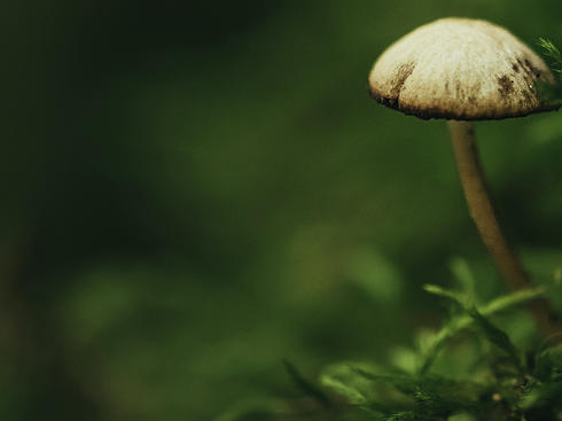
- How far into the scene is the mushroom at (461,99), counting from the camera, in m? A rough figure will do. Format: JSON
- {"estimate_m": 0.10}
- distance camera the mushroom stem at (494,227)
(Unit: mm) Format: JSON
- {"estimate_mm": 116}
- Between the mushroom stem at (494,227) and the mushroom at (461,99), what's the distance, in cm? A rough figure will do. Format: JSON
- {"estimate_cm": 2}
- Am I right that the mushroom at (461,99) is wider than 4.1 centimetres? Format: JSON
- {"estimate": false}
